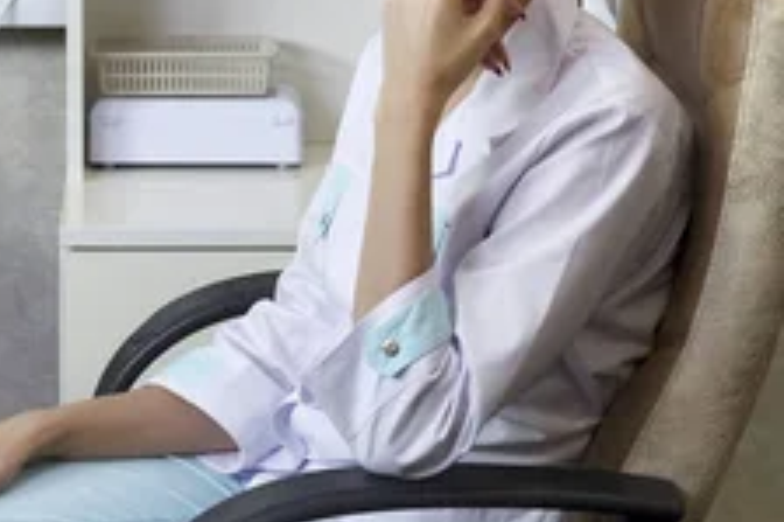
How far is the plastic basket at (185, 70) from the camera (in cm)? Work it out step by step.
Edges: (93, 66), (275, 66)
True size ≈ 19.4 cm
Size in pixels = 275 − 93 = 182 px
Focal length ≈ 3020 px
Depth = focal length × true size ÷ size in pixels = 3020 × 19.4 ÷ 182 = 321.9 cm
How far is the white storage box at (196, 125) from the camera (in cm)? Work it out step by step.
Edges: (88, 129), (303, 129)
True size ≈ 22.8 cm
Size in pixels = 303 − 88 = 215 px
Depth = focal length × true size ÷ size in pixels = 3020 × 22.8 ÷ 215 = 320.3 cm
